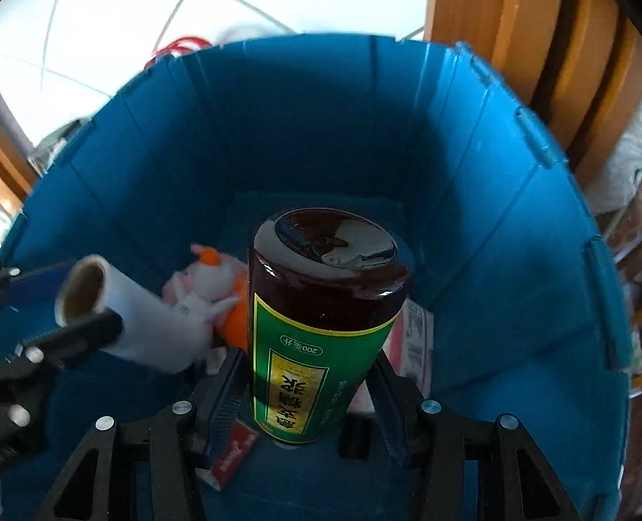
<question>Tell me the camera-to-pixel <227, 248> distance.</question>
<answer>That's 16.7 inches.</answer>
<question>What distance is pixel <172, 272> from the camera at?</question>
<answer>It's about 12.5 inches away.</answer>
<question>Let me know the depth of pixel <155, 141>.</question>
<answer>I'd estimate 10.4 inches.</answer>
